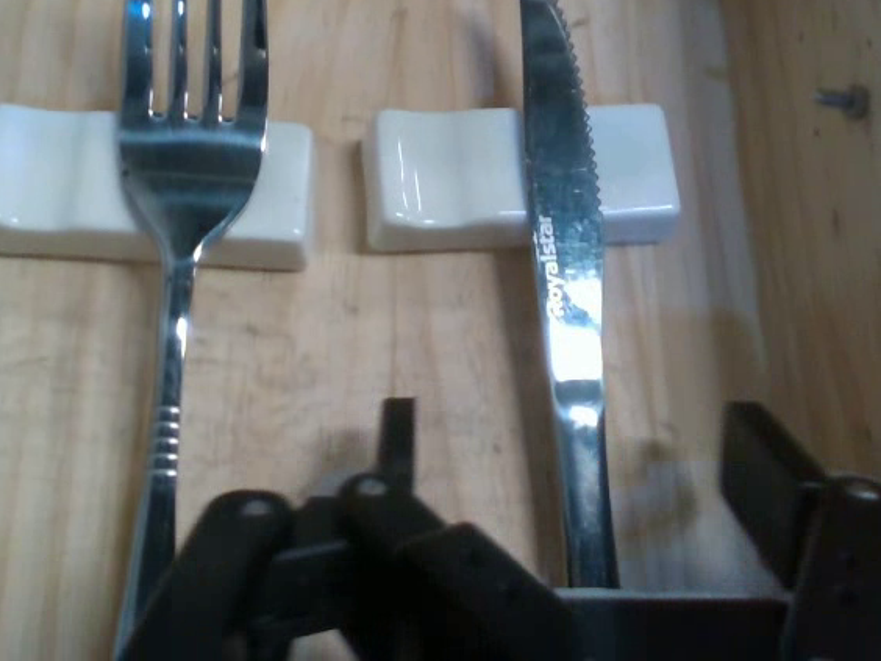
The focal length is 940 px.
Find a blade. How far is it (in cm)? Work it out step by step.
Location: (564, 216)
Edges: (537, 272), (602, 267)
Span in pixels = sqrt((602 - 537)^2 + (272 - 267)^2) = 65 px
Actual span ≈ 1.5 cm
Depth = focal length * actual span / span in pixels = 940 * 1.5 / 65 = 21.7 cm
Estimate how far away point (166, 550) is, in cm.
19.2
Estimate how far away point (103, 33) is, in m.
0.239
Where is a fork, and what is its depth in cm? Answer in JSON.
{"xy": [186, 167], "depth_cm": 20.2}
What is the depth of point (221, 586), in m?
0.112
